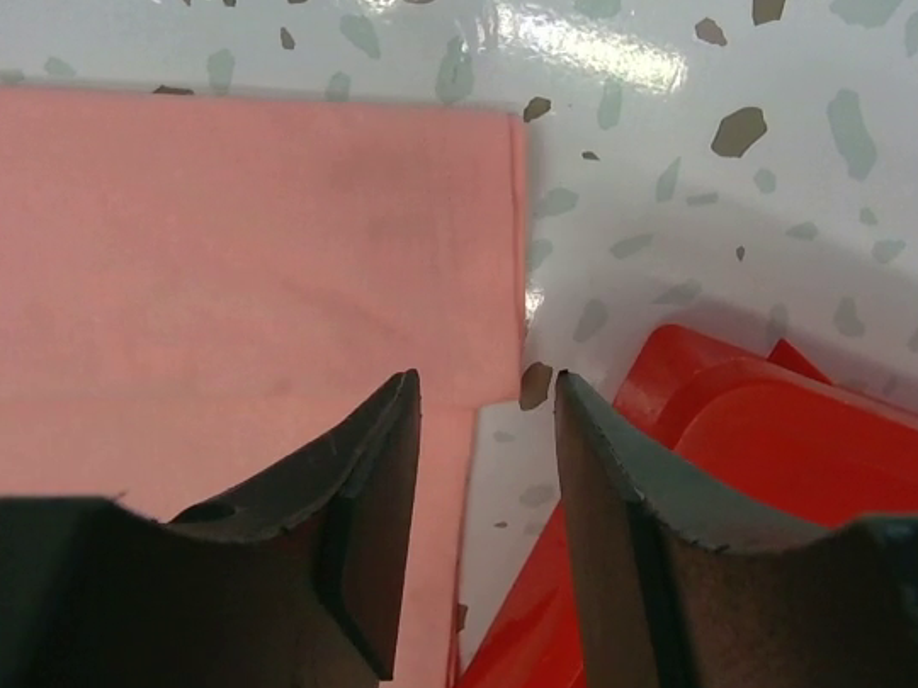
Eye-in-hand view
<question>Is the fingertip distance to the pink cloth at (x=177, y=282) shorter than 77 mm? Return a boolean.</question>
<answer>false</answer>
